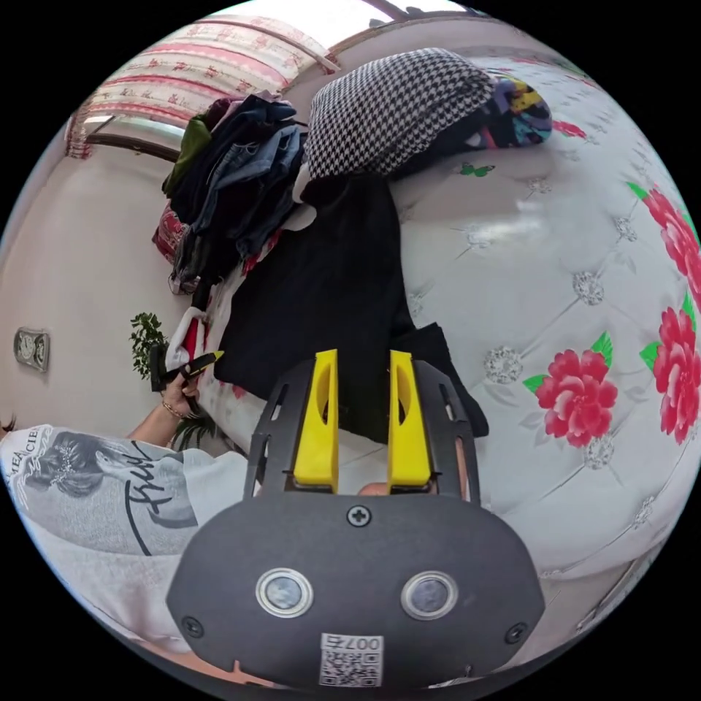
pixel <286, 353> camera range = 31.2 cm
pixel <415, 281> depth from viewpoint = 20.9 cm
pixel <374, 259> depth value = 22.8 cm
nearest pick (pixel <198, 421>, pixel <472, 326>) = Pixel <472, 326>
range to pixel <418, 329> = 18.9 cm
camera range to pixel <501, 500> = 11.3 cm
